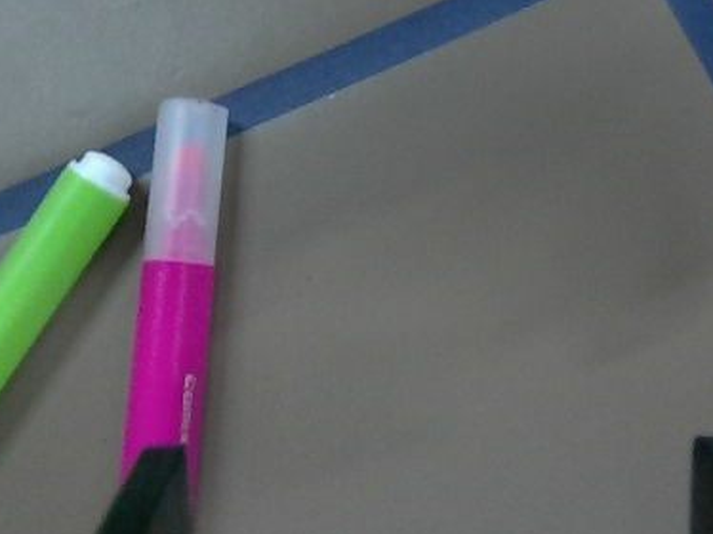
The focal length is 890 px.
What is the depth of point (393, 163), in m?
0.200
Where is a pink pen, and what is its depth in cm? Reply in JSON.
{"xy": [189, 138], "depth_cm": 19.3}
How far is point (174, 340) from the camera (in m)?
0.183
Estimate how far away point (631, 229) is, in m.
0.193
